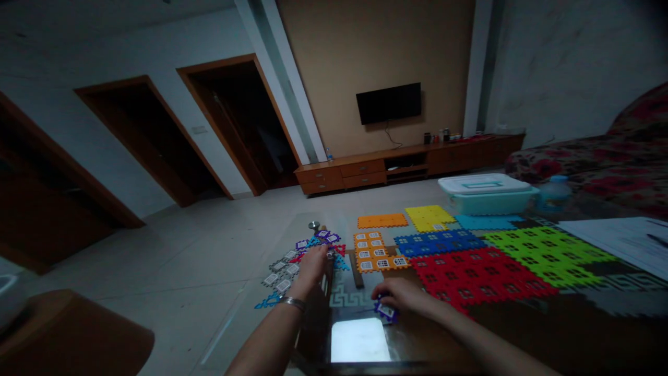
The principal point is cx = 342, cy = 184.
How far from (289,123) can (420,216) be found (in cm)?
193.0

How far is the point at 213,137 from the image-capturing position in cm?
210.4

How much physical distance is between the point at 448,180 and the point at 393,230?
1.256ft

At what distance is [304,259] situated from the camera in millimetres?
444

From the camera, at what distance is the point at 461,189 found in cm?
63.3

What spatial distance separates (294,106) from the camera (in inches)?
72.32

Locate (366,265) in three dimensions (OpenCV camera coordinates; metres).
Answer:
(0.070, 0.308, 0.476)

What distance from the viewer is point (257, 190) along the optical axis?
2.844m

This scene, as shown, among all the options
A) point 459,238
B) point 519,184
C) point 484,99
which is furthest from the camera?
point 484,99

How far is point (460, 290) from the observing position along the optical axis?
1.219 ft

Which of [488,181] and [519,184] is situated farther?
[488,181]

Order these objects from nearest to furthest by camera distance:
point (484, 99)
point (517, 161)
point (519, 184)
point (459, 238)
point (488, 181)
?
point (459, 238), point (519, 184), point (488, 181), point (517, 161), point (484, 99)

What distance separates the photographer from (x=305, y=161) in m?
2.195

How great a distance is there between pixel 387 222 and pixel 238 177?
2.615 meters

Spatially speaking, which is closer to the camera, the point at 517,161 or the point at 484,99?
the point at 517,161

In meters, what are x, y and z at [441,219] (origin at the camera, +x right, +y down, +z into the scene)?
(0.381, 0.175, 0.635)

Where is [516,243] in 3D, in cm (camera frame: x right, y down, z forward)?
(50.0, 22.4, 47.5)

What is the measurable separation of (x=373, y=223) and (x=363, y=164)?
1.306m

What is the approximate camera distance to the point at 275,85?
170.4 centimetres

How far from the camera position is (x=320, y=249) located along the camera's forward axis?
464mm

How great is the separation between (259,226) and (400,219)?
1662 millimetres

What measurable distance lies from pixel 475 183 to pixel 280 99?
204.9cm
